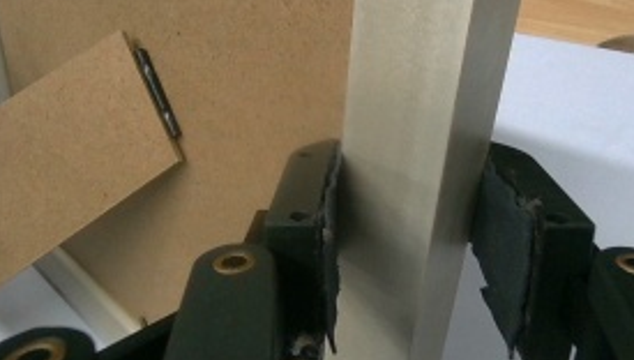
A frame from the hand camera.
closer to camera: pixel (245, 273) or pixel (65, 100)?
Pixel (245, 273)
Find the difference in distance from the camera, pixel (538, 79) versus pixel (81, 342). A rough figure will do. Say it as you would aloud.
Two hundred nine millimetres
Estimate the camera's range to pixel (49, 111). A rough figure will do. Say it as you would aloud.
One hundred seventy-six millimetres
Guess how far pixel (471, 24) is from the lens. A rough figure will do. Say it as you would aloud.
Seventy-one millimetres
